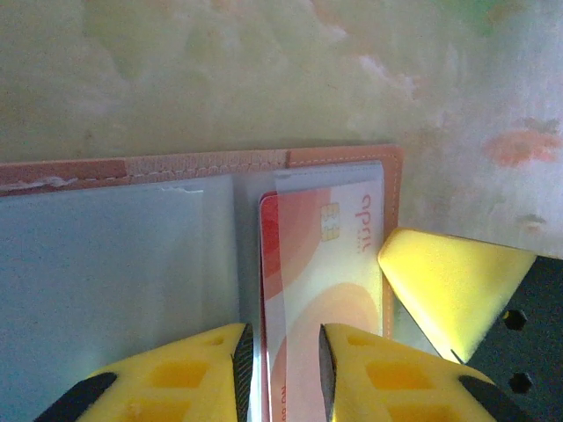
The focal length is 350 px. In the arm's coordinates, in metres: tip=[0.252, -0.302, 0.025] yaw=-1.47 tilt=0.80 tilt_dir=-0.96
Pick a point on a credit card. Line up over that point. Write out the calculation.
Credit card: at (317, 265)
Where the gripper would land: (268, 309)
Error right in the image ≈ 0.021 m
Error up in the image ≈ 0.009 m
Image right, in the arm's axes = (cos(yaw), sin(yaw)) = (cos(-1.47), sin(-1.47)) = (0.101, -0.995)
Image up, in the arm's axes = (-sin(yaw), cos(yaw)) = (0.995, 0.101)
Move = error right · image right + error up · image up = 0.021 · (0.101, -0.995) + 0.009 · (0.995, 0.101) = (0.011, -0.020) m
Target = tip + move = (0.252, -0.302) + (0.011, -0.020) = (0.263, -0.322) m
Distance to move = √(0.011² + (-0.020)²) = 0.023 m
Lined up to begin with (within 0.02 m)? 0.023 ≥ 0.02, so no
